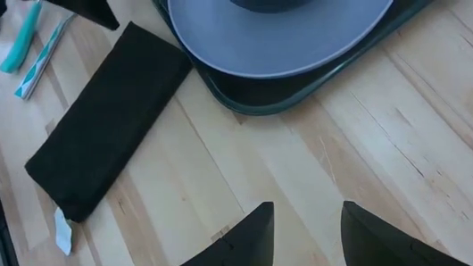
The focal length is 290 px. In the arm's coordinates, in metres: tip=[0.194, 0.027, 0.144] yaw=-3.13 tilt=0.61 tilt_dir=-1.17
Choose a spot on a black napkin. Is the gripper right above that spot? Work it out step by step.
Black napkin: pixel (78, 161)
Where the gripper would land: (338, 217)
Gap right in the picture ≈ -0.303 m
Gap up in the picture ≈ 0.067 m
Picture right, in the arm's axes = (cos(yaw), sin(yaw)) = (cos(-3.13), sin(-3.13)) = (-1.000, -0.012)
Picture up, in the arm's axes = (-sin(yaw), cos(yaw)) = (0.012, -1.000)
Move = gap right · picture right + gap up · picture up = -0.303 · (-1.000, -0.012) + 0.067 · (0.012, -1.000) = (0.304, -0.063) m
Goal = tip + move = (0.194, 0.027) + (0.304, -0.063) = (0.498, -0.036) m
Length of the move = √(0.304² + (-0.063)²) = 0.310 m
Lined up (within 0.02 m)? 0.310 ≥ 0.02, so no
